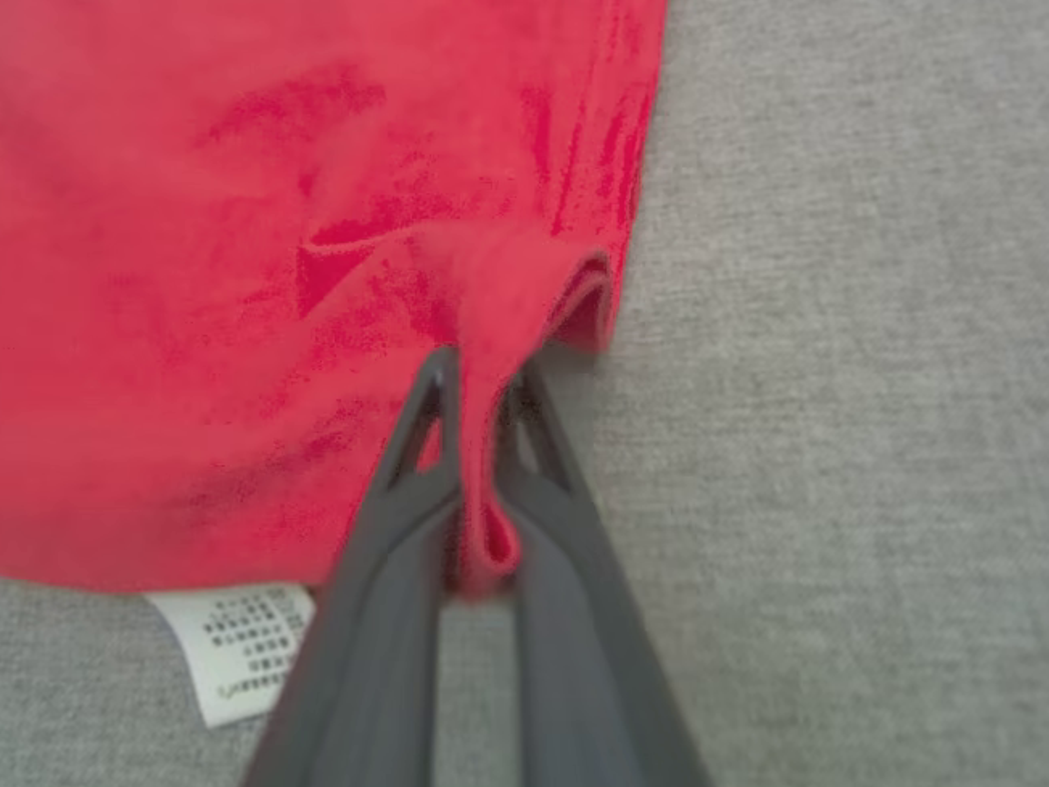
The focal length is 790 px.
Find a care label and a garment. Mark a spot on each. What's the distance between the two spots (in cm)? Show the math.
Care label: at (237, 626), depth: about 13.4 cm
Garment: at (143, 139), depth: about 20.1 cm
Offset in the image plane: about 10.9 cm
Depth offset = 20.1 - 13.4 = 6.7 cm
Straight-line distance = sqrt(offset in the image plane^2 + depth offset^2) = sqrt(10.9^2 + 6.7^2) = 12.8 cm
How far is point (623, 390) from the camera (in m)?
0.139
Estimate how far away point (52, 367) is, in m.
0.174
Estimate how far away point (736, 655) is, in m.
0.116
